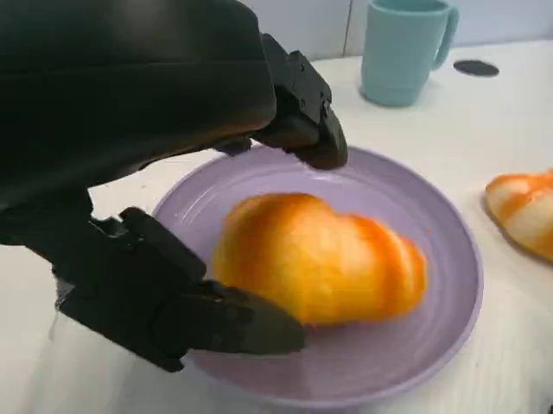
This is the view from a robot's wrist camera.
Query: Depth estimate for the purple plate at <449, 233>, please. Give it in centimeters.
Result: Maybe 21.0 centimeters.
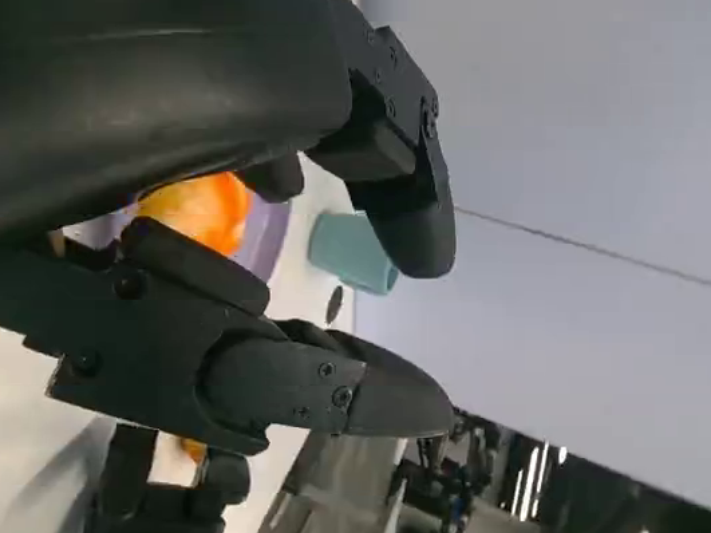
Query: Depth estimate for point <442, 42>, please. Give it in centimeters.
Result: Maybe 54.0 centimeters.
